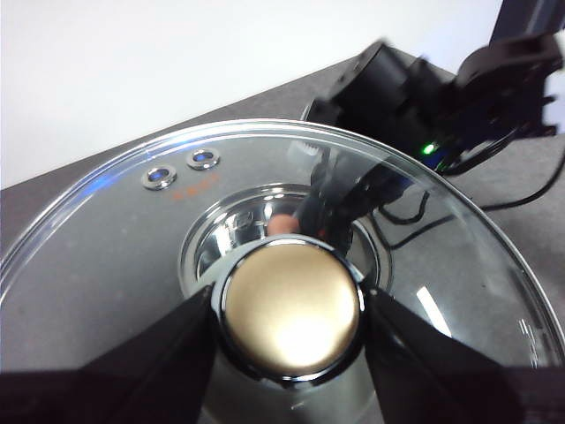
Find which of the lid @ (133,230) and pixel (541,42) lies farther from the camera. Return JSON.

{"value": "pixel (541,42)"}

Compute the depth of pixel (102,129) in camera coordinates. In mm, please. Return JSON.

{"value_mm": 779}

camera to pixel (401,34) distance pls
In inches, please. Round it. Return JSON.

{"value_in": 47}

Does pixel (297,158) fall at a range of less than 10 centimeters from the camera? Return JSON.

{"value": false}

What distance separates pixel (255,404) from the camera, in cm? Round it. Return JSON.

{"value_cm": 12}

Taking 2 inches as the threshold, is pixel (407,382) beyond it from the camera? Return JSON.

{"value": true}

